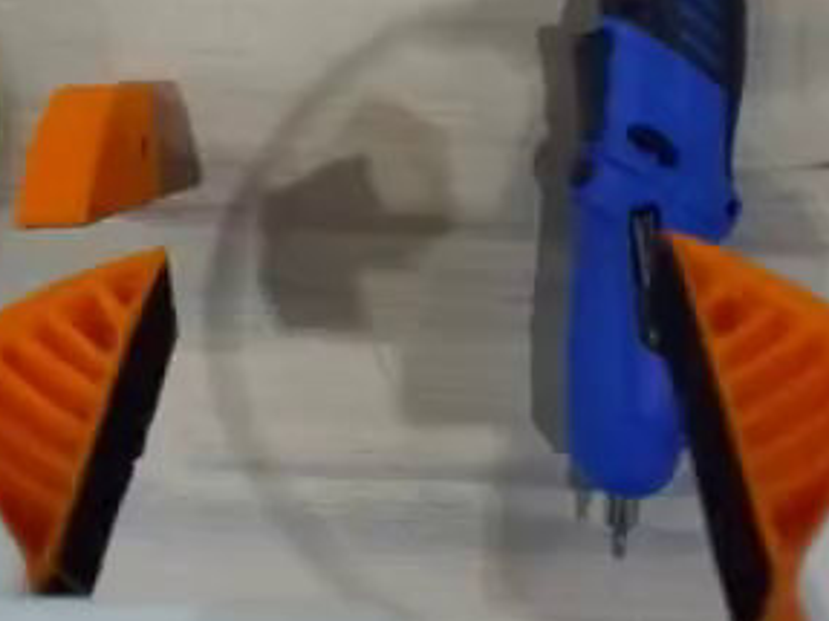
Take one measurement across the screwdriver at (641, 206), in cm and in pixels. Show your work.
Physical size ≈ 5.3 cm
Endpoints: (574, 204), (738, 209)
Size in the image = √((738 − 574)² + (209 − 204)²) = 164 px
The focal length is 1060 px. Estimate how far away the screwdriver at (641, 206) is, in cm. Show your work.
Distance = focal length × physical size / size in the image = 1060 × 5.3 / 164 = 34.3 cm
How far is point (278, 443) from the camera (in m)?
0.383
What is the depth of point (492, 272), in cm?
37.5
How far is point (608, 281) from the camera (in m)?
0.336
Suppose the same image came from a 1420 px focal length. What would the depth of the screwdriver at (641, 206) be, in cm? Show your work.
Distance = focal length × physical size / size in the image = 1420 × 5.3 / 164 = 45.9 cm
